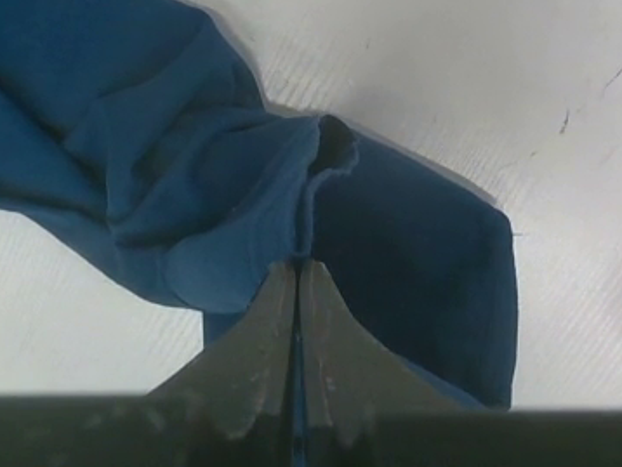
[request] What's the camera depth reading for the spot at pixel <200, 155>, in mm?
[reply] 362
[request] Work out how much farther the spot at pixel <26, 256> lies from the camera than the spot at pixel <308, 358> does. Give it in mm.
[reply] 327
[request] Could you estimate how far the spot at pixel <207, 381> is from the camera, in mm?
[reply] 85
[request] Not the pixel distance, the real one: how far is the bunched cloth @ <2, 65> from the spot at pixel <393, 269>, in mm?
[reply] 255
